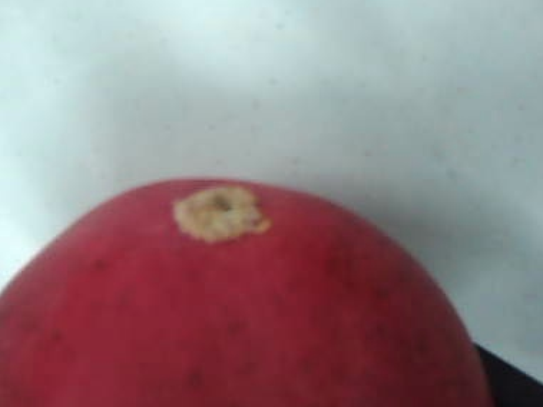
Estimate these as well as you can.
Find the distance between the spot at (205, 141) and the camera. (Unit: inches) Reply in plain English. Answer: The spot at (205, 141) has a depth from the camera of 4.9 in.
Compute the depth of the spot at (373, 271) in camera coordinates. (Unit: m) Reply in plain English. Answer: Seen from the camera, the spot at (373, 271) lies at a depth of 0.084 m.
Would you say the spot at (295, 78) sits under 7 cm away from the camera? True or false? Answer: False
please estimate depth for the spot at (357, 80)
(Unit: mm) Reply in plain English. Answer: The spot at (357, 80) has a depth from the camera of 117 mm.
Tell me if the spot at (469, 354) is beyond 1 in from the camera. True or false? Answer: True
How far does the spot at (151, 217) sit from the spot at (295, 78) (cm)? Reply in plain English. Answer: The spot at (151, 217) lies at a distance from the spot at (295, 78) of about 4.7 cm.
